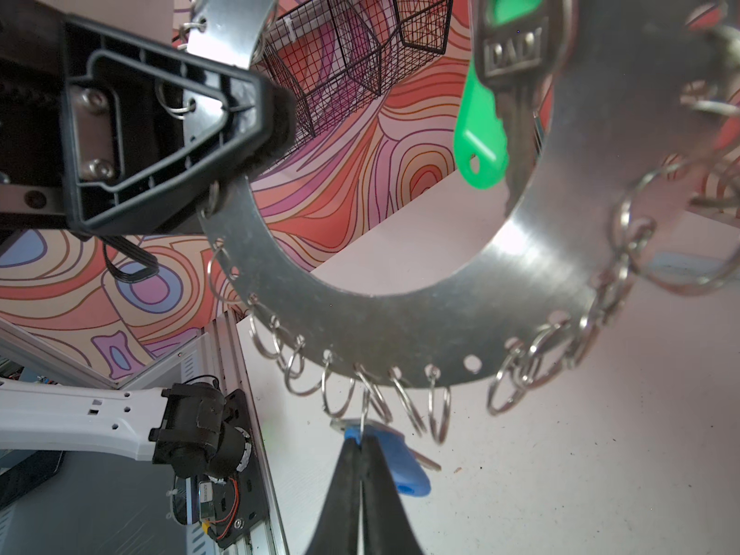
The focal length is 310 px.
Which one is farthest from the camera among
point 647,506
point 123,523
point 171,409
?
point 123,523

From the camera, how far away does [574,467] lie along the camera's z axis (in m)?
0.336

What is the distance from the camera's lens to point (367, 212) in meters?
0.737

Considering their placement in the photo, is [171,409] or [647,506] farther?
[171,409]

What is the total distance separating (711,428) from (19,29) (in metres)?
0.545

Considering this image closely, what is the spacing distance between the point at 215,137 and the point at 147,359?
728 millimetres

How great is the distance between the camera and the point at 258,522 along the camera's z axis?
0.388m

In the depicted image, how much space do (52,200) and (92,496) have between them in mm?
620

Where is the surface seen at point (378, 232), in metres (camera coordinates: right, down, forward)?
(0.014, -0.093, 0.689)

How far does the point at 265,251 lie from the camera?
0.104 metres

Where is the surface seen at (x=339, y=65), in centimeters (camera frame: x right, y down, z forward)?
(-5.7, -35.5, 55.2)

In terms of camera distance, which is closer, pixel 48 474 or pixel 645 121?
pixel 645 121

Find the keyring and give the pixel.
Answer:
[433, 374]

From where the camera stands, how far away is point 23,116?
101 mm

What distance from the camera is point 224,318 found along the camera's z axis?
667mm

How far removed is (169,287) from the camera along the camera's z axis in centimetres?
59.4

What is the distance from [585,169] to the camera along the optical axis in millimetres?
72

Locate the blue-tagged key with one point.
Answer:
(403, 468)

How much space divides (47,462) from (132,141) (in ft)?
2.544
